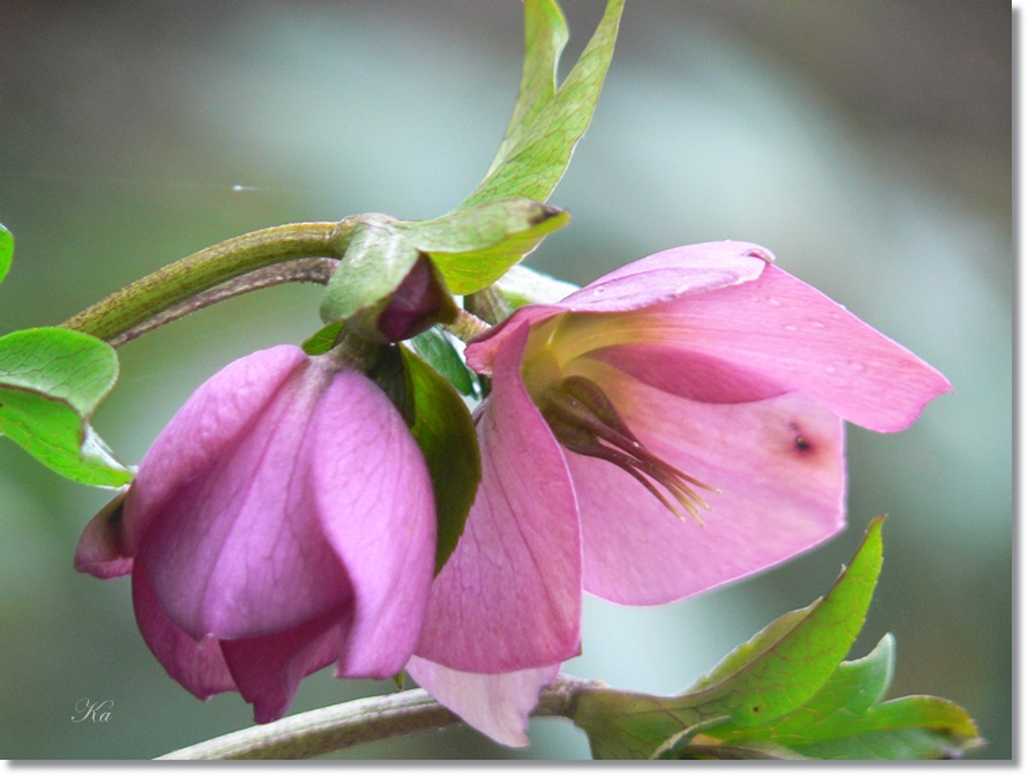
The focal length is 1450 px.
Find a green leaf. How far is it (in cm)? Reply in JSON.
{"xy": [745, 672], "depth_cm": 15.3}
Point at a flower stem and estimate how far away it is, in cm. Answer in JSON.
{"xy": [364, 724], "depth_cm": 15.6}
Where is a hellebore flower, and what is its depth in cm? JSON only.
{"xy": [650, 456], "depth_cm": 14.7}
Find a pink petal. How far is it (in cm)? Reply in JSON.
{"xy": [784, 350], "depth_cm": 14.2}
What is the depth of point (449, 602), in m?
0.138
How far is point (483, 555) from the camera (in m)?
0.138
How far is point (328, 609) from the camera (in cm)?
12.0
